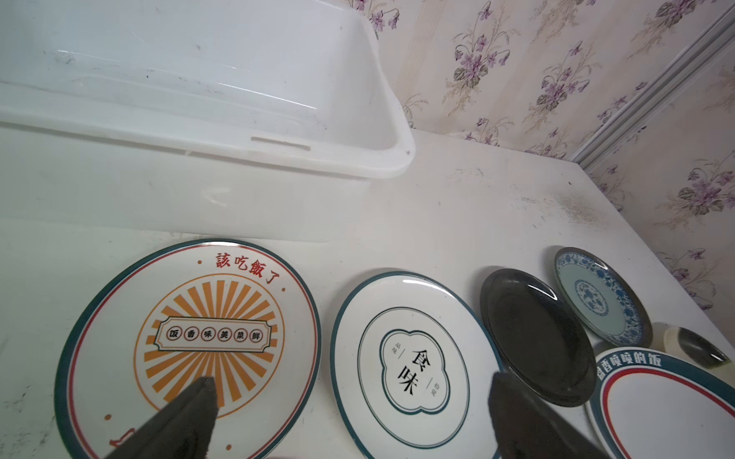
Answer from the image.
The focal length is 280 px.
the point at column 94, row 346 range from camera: 0.192 m
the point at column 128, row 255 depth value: 0.244 m
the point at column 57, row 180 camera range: 0.196 m
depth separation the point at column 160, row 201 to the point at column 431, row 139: 0.327 m
